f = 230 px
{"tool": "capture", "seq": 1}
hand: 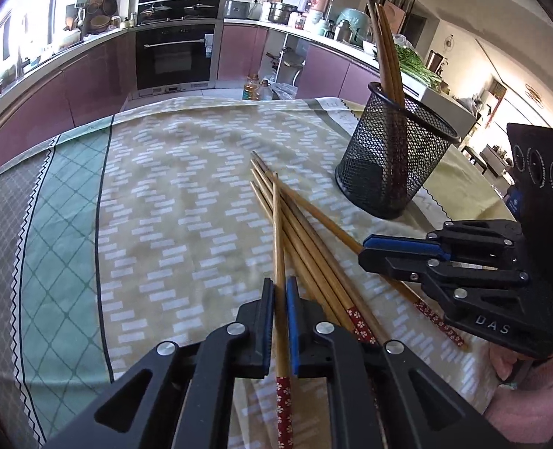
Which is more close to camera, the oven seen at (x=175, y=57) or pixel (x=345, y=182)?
pixel (x=345, y=182)
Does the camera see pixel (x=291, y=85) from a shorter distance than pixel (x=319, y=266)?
no
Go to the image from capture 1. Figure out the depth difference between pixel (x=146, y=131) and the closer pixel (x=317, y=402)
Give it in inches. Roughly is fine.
4 inches
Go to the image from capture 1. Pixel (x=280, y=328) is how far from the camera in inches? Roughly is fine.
4 inches
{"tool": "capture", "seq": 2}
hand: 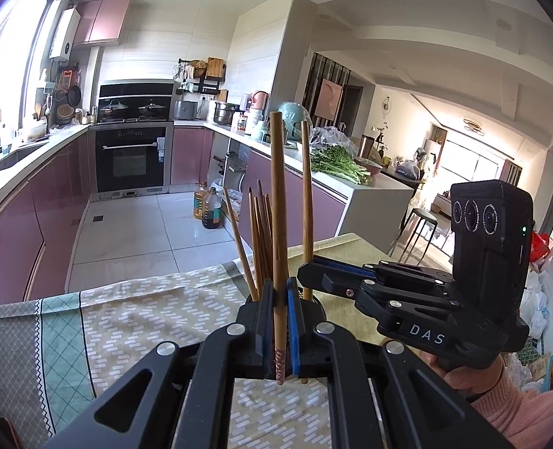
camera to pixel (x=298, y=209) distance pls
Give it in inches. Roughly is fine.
42 inches
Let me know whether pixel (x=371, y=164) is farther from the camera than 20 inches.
yes
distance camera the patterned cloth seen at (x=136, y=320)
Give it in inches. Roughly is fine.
10 inches
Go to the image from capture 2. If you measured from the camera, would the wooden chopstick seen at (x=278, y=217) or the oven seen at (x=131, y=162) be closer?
the wooden chopstick
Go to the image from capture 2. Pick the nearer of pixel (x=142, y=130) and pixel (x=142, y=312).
pixel (x=142, y=312)
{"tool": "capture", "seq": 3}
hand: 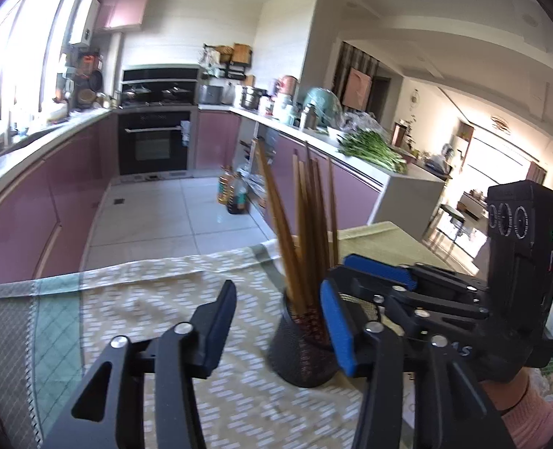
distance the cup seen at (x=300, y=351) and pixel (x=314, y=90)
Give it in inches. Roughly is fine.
70 inches
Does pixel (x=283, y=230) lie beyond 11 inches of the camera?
no
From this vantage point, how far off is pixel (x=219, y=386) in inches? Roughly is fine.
7 inches
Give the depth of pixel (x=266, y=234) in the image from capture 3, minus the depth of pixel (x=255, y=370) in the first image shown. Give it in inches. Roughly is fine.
62 inches
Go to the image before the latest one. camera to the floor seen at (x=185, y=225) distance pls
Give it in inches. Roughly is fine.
72 inches
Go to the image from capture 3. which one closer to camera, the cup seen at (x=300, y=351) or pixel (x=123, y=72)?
the cup seen at (x=300, y=351)
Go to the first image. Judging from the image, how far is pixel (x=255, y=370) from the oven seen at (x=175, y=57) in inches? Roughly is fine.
93 inches
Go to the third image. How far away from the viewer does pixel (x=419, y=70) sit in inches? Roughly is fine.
115 inches
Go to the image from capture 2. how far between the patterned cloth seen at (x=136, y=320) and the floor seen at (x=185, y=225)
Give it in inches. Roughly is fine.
66 inches
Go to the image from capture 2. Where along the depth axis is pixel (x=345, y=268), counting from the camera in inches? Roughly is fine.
6 inches
